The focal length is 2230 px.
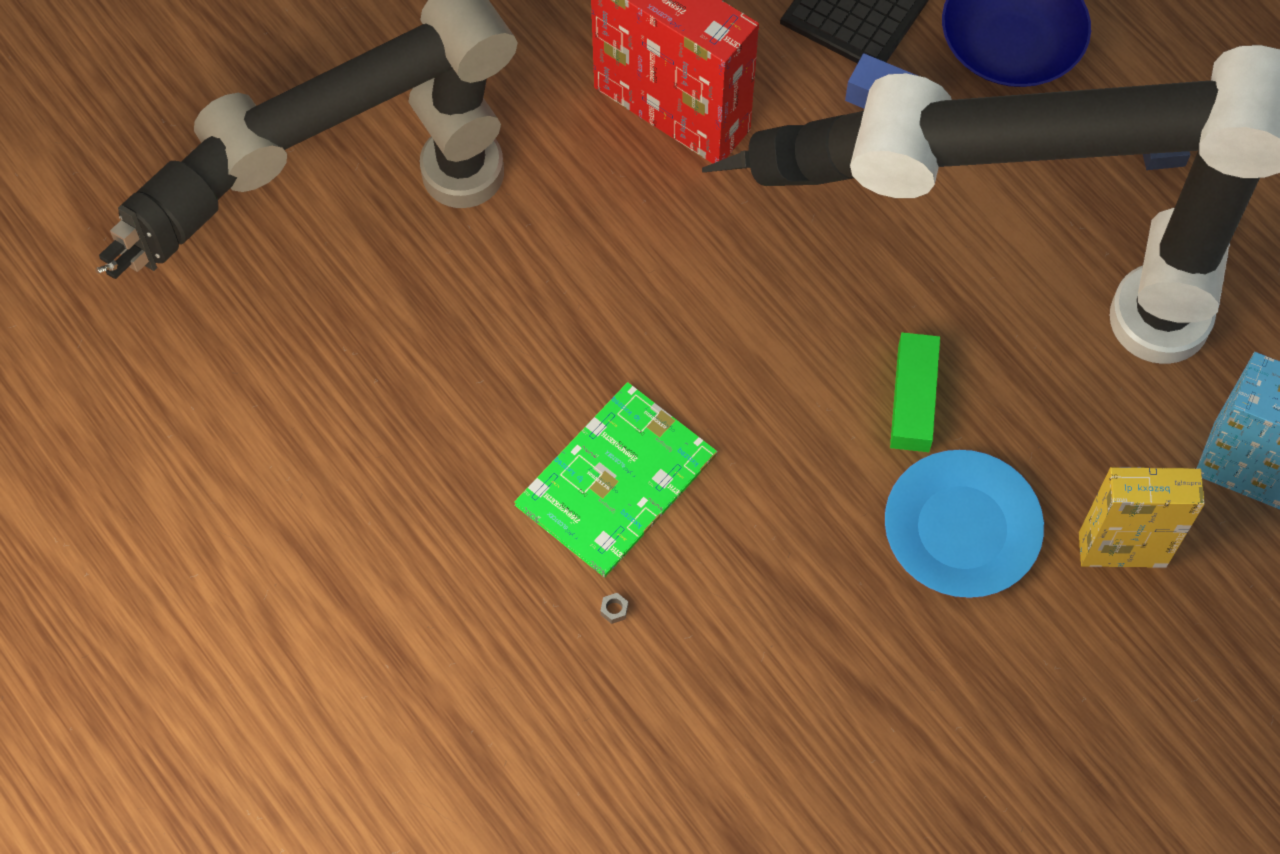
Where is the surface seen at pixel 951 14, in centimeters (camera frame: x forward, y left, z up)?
(254.0, -35.5, 47.1)

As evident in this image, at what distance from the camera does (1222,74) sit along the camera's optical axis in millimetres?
2023

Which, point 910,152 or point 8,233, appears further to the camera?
point 8,233

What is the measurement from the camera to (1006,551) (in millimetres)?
2293

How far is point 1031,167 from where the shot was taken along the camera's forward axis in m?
2.489

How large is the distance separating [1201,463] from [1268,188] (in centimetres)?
36.7

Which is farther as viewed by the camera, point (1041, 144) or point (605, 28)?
point (605, 28)

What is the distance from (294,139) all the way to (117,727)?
0.625 meters

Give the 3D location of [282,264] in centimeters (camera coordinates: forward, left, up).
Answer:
(244.0, 39.2, 17.8)

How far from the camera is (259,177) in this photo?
2.331 meters

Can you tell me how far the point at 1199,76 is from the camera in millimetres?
2538

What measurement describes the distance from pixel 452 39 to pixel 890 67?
1.776 ft

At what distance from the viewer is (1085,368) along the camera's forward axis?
7.830 ft

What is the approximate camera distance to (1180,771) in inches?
86.80

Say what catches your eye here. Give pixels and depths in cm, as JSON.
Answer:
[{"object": "plate", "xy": [964, 523], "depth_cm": 230.9}]

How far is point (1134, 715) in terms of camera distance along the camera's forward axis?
222.8 centimetres

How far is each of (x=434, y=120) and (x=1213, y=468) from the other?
2.918 ft
